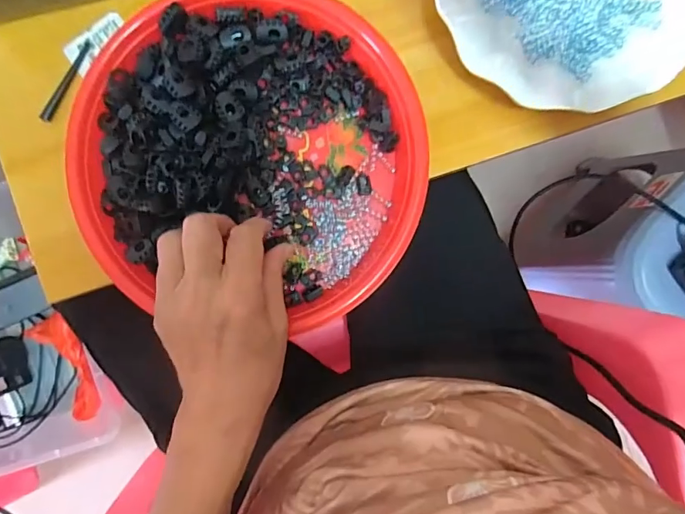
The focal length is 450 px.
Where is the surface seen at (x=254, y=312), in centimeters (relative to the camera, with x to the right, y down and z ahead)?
(-5.1, 3.2, 25.5)

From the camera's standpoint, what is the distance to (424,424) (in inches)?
11.68

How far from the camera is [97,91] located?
0.998ft

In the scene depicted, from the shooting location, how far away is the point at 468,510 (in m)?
0.23

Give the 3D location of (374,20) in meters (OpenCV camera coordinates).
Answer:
(0.023, -0.183, 0.363)

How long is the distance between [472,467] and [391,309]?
0.24 meters

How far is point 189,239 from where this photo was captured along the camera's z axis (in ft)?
0.85

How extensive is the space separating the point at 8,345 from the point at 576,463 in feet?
2.17

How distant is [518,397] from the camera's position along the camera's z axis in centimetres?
33.5

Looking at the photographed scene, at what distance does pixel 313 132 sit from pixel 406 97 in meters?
0.07

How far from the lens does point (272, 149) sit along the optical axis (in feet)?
1.07

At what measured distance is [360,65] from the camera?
13.05 inches

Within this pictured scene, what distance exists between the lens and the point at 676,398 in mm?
344

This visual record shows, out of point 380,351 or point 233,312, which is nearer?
point 233,312

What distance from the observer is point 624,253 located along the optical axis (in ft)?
1.88

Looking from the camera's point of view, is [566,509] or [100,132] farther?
[100,132]

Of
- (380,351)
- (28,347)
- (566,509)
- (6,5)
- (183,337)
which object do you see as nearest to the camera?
(566,509)

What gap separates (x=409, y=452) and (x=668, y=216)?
0.47 m

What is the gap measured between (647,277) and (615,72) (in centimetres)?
32.5

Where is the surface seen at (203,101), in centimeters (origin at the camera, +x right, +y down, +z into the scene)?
(-9.4, -10.3, 29.8)

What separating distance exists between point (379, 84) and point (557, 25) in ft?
0.44

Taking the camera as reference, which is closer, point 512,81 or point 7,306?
point 512,81

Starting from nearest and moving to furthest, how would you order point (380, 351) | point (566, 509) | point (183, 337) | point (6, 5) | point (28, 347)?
point (566, 509), point (183, 337), point (6, 5), point (380, 351), point (28, 347)
